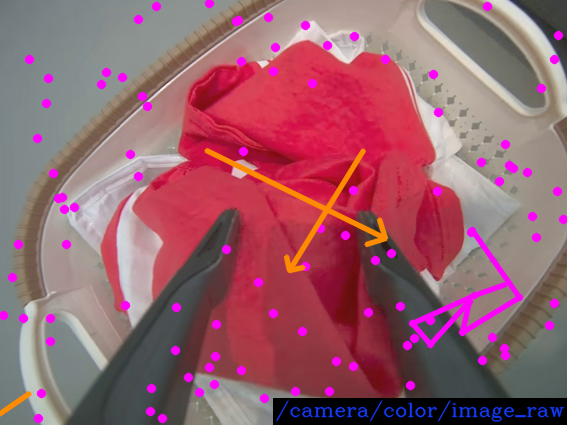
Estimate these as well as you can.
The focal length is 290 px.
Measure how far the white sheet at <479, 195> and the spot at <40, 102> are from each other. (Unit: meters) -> 0.480 m
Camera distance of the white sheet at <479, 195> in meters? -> 0.209 m
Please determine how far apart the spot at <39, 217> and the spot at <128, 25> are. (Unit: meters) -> 0.306 m
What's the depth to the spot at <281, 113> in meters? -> 0.164 m
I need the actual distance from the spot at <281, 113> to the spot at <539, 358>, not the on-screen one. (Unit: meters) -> 0.337 m
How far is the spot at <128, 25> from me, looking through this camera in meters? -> 0.347 m
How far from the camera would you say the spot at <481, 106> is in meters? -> 0.186 m
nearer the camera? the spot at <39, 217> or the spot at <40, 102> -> the spot at <39, 217>
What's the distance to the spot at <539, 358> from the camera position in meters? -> 0.268 m
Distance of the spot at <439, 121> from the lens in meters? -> 0.216 m
